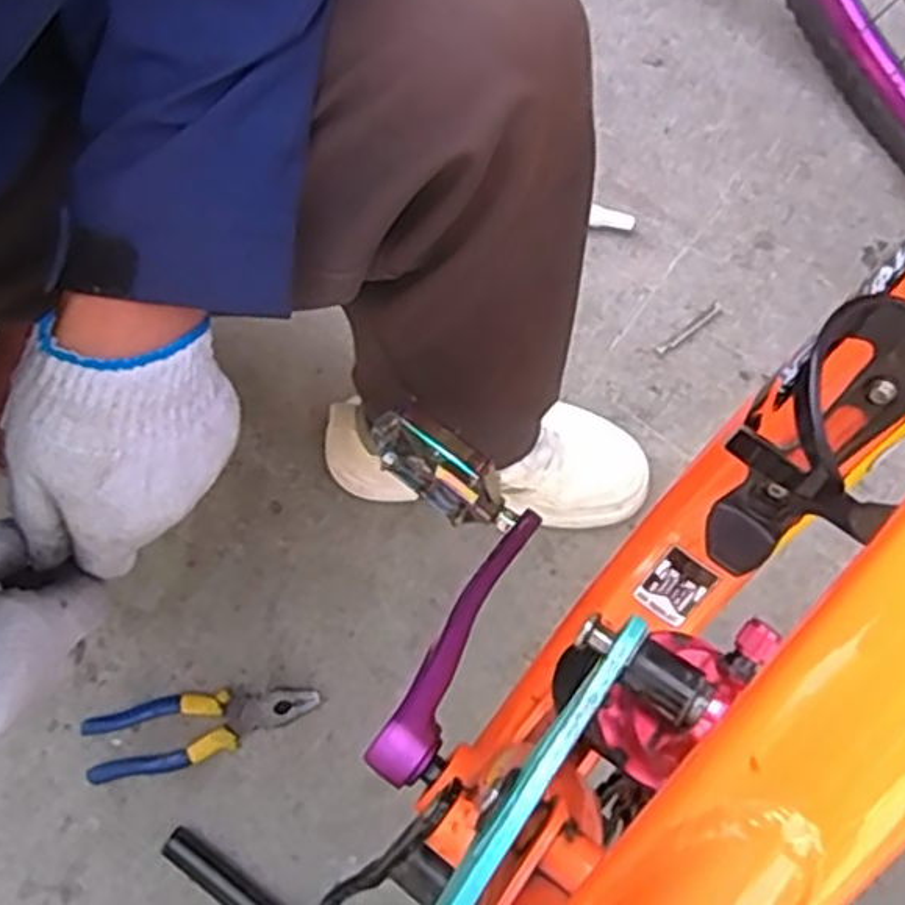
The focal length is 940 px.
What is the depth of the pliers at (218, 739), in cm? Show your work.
Edges: (87, 769), (321, 702)
Physical size parallel to the image plane ≈ 20.4 cm
Size in pixels = √((321 - 87)² + (769 - 702)²) = 243 px
Distance = focal length · physical size / size in pixels = 940 · 20.4 / 243 = 78.9 cm
